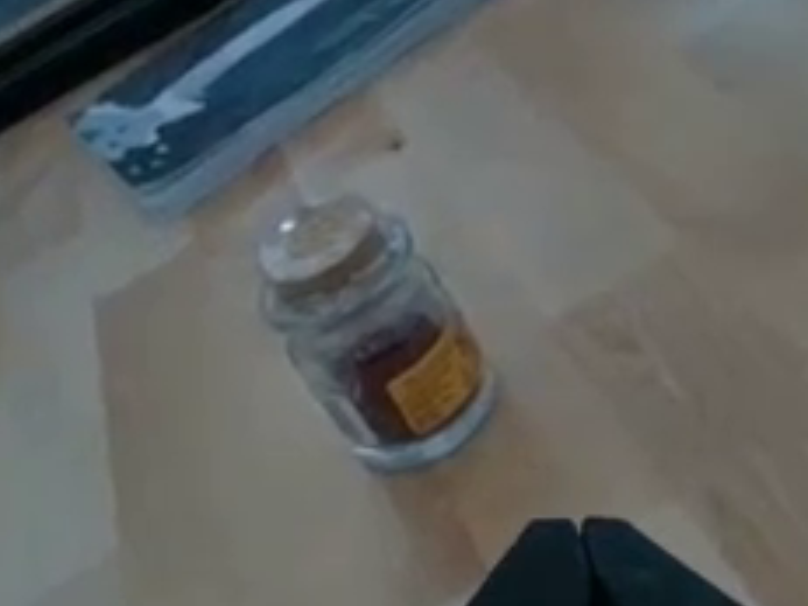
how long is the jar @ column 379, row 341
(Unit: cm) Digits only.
6.8
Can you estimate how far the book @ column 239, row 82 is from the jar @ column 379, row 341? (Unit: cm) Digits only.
26.0
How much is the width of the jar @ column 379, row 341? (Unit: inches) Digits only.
1.5
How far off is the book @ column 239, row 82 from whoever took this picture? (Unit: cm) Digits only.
48.0
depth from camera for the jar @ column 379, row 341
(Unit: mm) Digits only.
260
